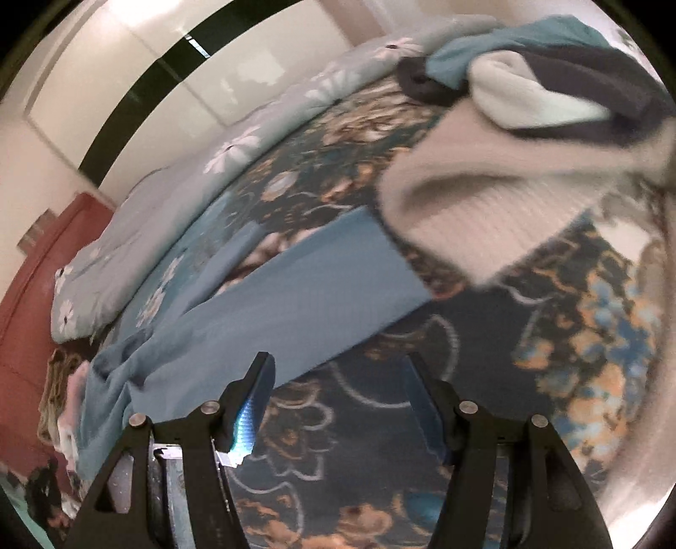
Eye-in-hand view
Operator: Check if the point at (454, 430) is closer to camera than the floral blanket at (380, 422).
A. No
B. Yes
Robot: B
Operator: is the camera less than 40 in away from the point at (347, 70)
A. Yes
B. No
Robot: A
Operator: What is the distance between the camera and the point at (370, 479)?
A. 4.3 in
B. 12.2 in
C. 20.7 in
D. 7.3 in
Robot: A
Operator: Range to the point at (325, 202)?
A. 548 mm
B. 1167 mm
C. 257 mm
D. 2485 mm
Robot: C
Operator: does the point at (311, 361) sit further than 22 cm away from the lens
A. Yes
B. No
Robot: B
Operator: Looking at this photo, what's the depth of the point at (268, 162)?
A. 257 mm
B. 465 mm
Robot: B
